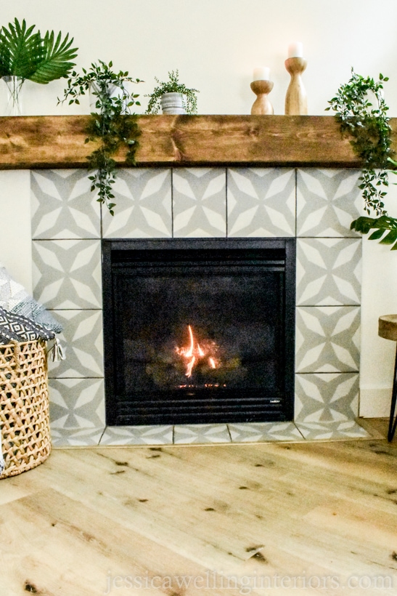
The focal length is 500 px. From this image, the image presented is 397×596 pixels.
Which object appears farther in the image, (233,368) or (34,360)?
(233,368)

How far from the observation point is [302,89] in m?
1.96

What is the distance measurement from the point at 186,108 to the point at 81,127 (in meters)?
0.41

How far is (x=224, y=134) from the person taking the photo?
72.9 inches

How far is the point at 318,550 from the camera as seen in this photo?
119 centimetres

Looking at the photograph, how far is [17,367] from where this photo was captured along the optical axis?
160 cm

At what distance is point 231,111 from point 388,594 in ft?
5.68

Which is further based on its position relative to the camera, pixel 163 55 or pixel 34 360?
pixel 163 55

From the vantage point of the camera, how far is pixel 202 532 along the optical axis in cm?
127

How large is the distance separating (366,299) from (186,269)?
757 mm

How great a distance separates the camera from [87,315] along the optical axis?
2.02 metres

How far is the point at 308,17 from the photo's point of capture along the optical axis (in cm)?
207

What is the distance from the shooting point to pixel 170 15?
2.05 metres

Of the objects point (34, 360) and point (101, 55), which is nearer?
point (34, 360)

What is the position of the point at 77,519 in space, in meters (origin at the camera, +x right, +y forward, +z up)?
(-0.32, 1.33, -0.59)

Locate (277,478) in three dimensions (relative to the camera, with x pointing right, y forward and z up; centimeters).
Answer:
(25, 157, -56)

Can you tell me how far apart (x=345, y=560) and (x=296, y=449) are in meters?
0.66

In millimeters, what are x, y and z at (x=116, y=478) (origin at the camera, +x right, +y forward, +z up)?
(-258, 1581, -568)

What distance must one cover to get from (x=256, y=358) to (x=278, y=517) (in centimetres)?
84

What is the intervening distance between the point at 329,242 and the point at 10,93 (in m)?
1.36

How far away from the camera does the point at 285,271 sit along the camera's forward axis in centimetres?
204
